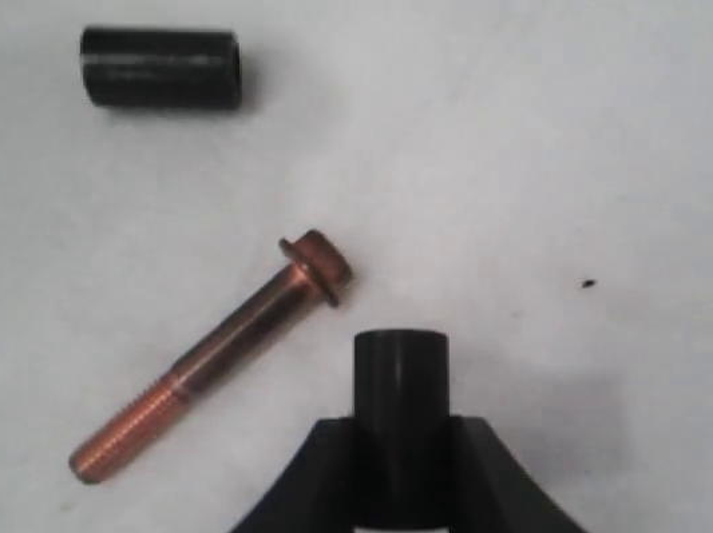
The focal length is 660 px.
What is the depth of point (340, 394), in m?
0.15
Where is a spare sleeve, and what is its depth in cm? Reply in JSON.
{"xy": [161, 66], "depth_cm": 14.8}
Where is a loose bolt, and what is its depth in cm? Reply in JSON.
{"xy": [213, 376], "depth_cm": 14.3}
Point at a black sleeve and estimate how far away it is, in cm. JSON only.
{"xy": [403, 368], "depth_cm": 11.5}
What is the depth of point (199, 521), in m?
0.15
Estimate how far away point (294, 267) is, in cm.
14.1
